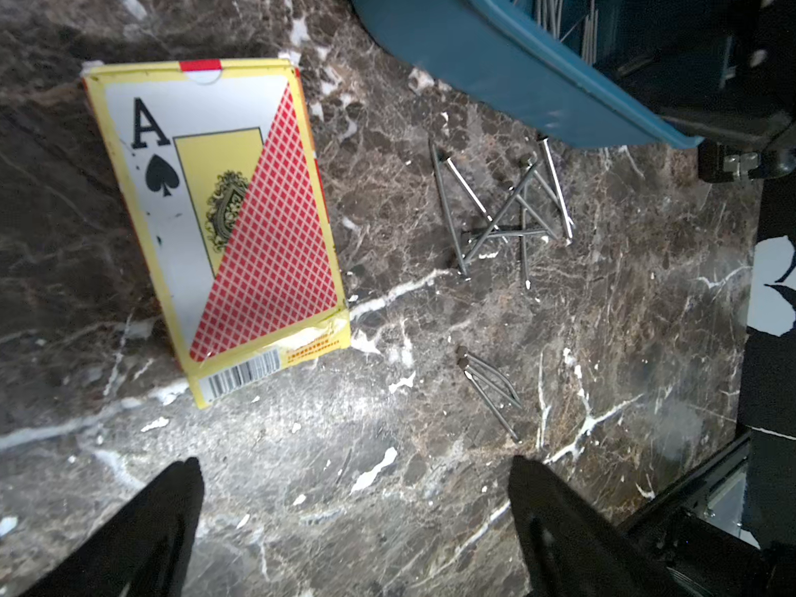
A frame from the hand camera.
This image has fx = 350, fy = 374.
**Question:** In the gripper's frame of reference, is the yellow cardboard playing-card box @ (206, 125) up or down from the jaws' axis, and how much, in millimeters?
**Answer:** The gripper should go 79 millimeters up.

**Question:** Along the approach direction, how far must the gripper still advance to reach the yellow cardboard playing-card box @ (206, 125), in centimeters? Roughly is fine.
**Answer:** Close to 6 centimeters.

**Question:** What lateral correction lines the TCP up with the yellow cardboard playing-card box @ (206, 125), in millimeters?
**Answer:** About 49 millimeters left, I think.

